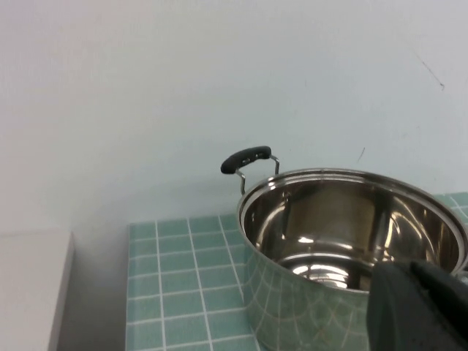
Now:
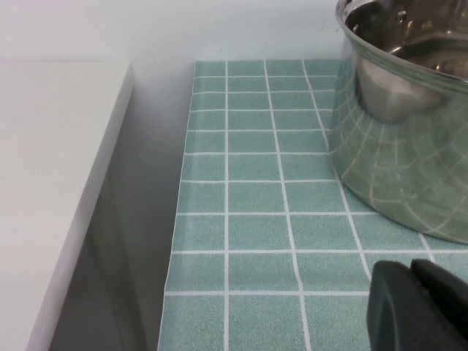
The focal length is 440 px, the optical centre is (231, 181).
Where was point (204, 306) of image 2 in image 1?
out of view
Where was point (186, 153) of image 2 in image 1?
[128, 323]
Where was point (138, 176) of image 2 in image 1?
[79, 325]
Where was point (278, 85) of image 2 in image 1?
[201, 242]
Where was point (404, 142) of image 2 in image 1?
[293, 314]
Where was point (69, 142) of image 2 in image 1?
[23, 322]
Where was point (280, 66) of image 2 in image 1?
[201, 223]
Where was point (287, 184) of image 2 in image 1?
[214, 344]
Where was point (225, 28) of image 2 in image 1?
[153, 197]
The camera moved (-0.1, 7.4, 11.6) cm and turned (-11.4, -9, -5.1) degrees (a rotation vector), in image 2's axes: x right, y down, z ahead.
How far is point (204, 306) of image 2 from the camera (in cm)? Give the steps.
Match in image 1: out of view, so can't triangulate
Depth ≈ 27.8 cm
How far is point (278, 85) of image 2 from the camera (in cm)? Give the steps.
Match in image 1: (201, 242)
Lens distortion: small
With the camera's turn undone = (201, 242) rotated by (11.4, 9, 5.1) degrees = (269, 154)
Shift in y = 154 - 85 = 69 px
Pixels from centre = 154 - 181 = -27 px
Depth = (focal length * move down - pixels from centre * move ahead) / shift = (440 * 7.4 - (-27) * 11.6) / 69 = (3256 - (-313.2)) / 69 = 3569.2 / 69 = 51.7 cm
